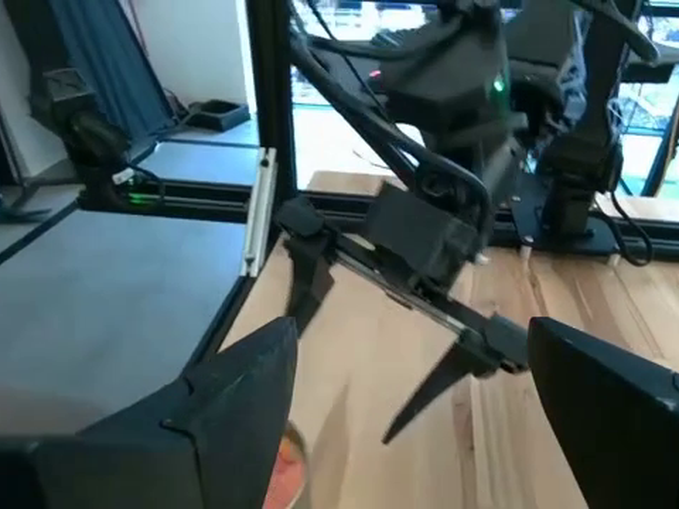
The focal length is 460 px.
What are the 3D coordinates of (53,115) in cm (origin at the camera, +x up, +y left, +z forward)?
(15.5, 31.6, 53.3)

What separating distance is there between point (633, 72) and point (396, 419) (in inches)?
39.76

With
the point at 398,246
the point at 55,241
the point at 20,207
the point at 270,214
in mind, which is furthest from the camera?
the point at 20,207

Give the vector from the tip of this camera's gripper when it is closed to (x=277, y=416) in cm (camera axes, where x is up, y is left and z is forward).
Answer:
(-1.3, 3.2, -1.6)

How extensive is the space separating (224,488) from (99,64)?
3.05 meters

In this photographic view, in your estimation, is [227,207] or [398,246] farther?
[227,207]

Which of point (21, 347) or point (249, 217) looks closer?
point (249, 217)

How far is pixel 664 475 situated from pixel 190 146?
3.26 m

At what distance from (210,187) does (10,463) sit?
2.158 feet

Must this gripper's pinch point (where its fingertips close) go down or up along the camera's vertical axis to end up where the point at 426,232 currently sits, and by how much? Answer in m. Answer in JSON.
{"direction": "up", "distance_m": 0.030}

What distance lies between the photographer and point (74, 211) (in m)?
2.38

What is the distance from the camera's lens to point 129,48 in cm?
282.9

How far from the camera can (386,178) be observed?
28.42 inches

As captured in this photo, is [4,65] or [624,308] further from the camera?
[4,65]

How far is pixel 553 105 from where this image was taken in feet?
0.91

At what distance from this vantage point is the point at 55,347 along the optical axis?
159.5 cm

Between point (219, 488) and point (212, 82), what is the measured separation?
377.3 centimetres

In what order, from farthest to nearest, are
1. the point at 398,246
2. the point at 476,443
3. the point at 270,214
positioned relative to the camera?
the point at 270,214 > the point at 476,443 > the point at 398,246

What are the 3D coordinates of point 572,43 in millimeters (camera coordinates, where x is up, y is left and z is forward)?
(142, -156, 293)

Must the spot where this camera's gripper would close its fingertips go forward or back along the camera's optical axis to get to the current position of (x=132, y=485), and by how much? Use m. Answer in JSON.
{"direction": "back", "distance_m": 0.061}

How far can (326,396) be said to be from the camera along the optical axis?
0.38 m

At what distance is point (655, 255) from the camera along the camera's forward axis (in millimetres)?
535

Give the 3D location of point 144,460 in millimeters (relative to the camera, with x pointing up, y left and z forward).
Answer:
(-21, 20, 49)

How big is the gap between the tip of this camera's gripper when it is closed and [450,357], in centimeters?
16.2

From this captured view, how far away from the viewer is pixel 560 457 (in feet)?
1.08

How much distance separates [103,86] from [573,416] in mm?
3065

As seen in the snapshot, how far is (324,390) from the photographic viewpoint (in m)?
0.39
